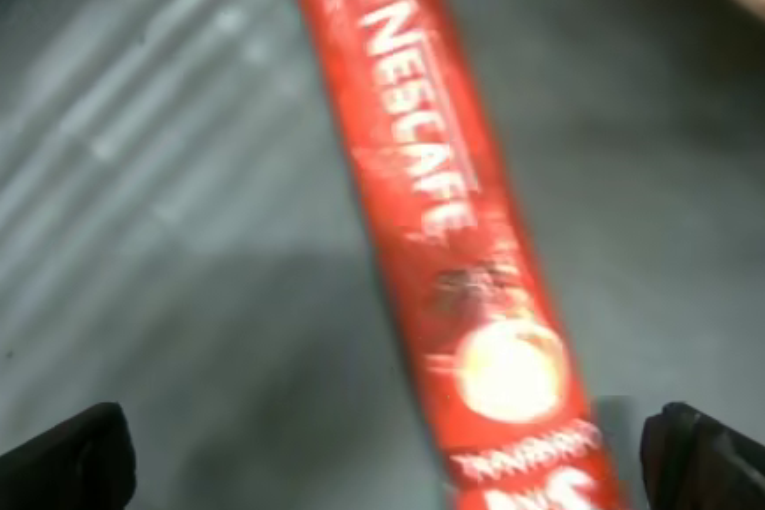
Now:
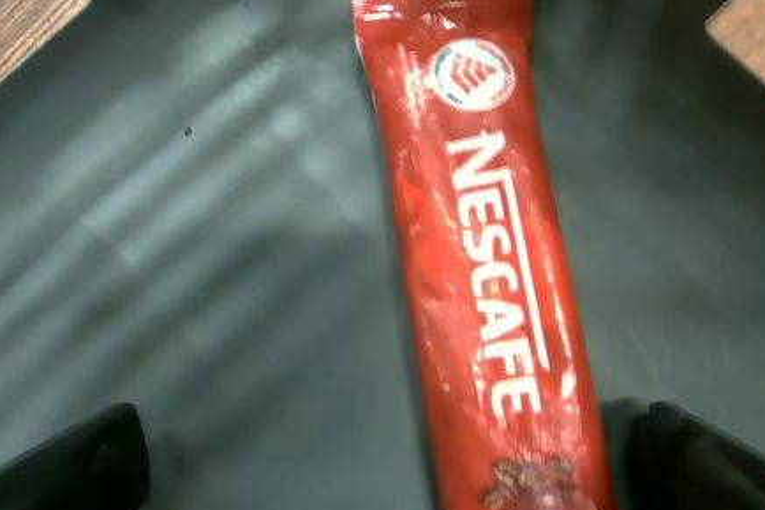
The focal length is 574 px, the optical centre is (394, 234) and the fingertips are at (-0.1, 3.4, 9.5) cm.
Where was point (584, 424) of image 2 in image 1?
[513, 234]
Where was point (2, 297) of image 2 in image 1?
out of view
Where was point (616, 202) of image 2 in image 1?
[521, 46]
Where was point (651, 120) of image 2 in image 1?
out of view
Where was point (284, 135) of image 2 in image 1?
[228, 30]
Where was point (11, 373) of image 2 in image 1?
[12, 260]
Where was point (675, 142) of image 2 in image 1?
out of view
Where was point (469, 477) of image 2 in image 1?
[417, 290]
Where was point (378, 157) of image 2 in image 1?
[307, 39]
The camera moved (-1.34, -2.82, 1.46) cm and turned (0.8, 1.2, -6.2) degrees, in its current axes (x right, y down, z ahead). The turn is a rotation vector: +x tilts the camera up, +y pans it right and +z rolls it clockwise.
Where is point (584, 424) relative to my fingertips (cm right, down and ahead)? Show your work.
Same point in image 1: (513, 234)
Lens distortion: small
Corrected for the turn = (513, 234) rotated by (-0.8, -1.2, 6.2) degrees = (499, 254)
Disparity in y = 254 - 424 = -170 px
Pixels from centre = 254 - 234 = 20 px
Depth = (focal length * move down - pixels from centre * move ahead) / disparity = (574 * (-2.82) - 20 * 1.46) / (-170) = (-1618.68 - 29.2) / (-170) = -1647.88 / (-170) = 9.7 cm
Right of the camera = (x - centre x) * depth / focal length = (584 - 394) * 9.7 / 574 = 3.2 cm
Down from the camera = (y - centre y) * depth / focal length = (424 - 234) * 9.7 / 574 = 3.2 cm
Offset = (right, down, depth) - fingertips = (3.2, 3.2, 9.7) - (-0.1, 3.4, 9.5) = (3.3, -0.2, 0.2) cm
Between the fingers? maybe
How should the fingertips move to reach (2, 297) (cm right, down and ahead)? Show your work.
Same point in image 1: out of view, so can't triangulate
Depth: about 10.7 cm
Right of the camera = (x - centre x) * depth / focal length = (2 - 394) * 10.7 / 574 = -7.3 cm
Down from the camera = (y - centre y) * depth / focal length = (297 - 234) * 10.7 / 574 = 1.2 cm
Offset = (right, down, depth) - fingertips = (-7.3, 1.2, 10.7) - (-0.1, 3.4, 9.5) = (-7.2, -2.2, 1.2) cm
Between the fingers? no
